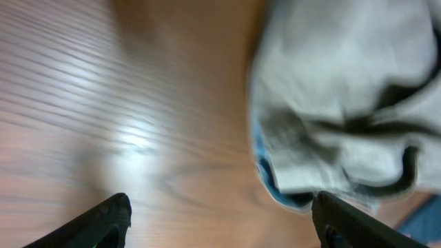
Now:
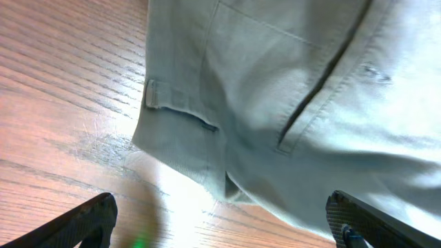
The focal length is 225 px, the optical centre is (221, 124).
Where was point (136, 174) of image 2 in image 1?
[86, 183]
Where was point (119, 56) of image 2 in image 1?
[56, 69]
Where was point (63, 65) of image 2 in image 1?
out of view
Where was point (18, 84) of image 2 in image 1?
out of view
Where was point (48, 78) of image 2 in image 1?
out of view
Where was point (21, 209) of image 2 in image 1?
out of view
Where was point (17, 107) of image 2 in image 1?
out of view
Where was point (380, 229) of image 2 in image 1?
on the gripper
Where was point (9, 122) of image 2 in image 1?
out of view
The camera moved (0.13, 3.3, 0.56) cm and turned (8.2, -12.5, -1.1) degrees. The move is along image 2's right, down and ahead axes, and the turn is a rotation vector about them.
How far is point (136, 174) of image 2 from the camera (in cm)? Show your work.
Same point in image 1: (86, 183)
Lens distortion: small
With the camera's turn undone = (86, 183) rotated by (-8.2, 12.5, 1.1) degrees = (140, 209)
Parallax in y = 209 − 174 = 35 px
Pixels from centre = 209 − 124 = 85 px
Depth = (focal length × move down − pixels from centre × move ahead) / parallax = (225 × 3.3 − 85 × 0.56) / 35 = (742.5 − 47.6) / 35 = 694.9 / 35 = 19.9 cm
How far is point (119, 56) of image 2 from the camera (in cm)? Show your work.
Same point in image 1: (56, 69)
Lens distortion: small
With the camera's turn undone = (56, 69) rotated by (-8.2, 12.5, 1.1) degrees = (125, 104)
Parallax in y = 104 − 56 = 48 px
Pixels from centre = 104 − 124 = -20 px
Depth = (focal length × move down − pixels from centre × move ahead) / parallax = (225 × 3.3 − (-20) × 0.56) / 48 = (742.5 − (-11.2)) / 48 = 753.7 / 48 = 15.7 cm
